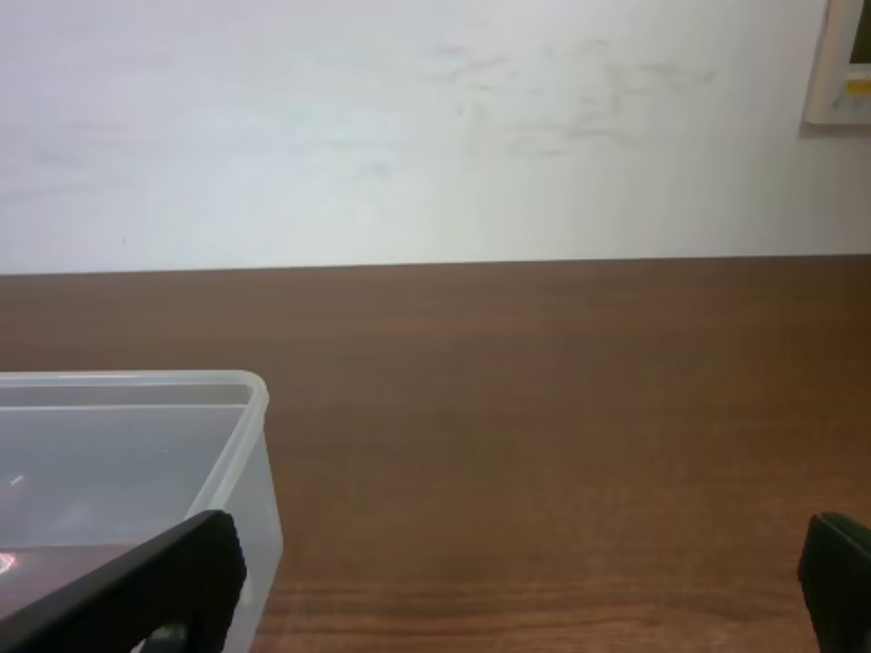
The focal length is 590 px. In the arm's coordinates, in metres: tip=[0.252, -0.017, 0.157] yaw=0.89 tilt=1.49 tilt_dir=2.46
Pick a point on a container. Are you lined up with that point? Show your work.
Container: at (93, 454)
Spot straight below the gripper: below the image
Gap right in the image ≈ -0.200 m
Gap up in the image ≈ 0.144 m
Image right, in the arm's axes = (cos(yaw), sin(yaw)) = (cos(0.89), sin(0.89)) = (0.629, 0.777)
Image up, in the arm's axes = (-sin(yaw), cos(yaw)) = (-0.777, 0.629)
Move = gap right × image right + gap up × image up = -0.200 × (0.629, 0.777) + 0.144 × (-0.777, 0.629) = (-0.238, -0.065) m
Goal = tip + move = (0.252, -0.017) + (-0.238, -0.065) = (0.014, -0.082) m
Distance to move = √((-0.238)² + (-0.065)²) = 0.247 m
Lined up (within 0.02 m)? 0.247 ≥ 0.02, so no
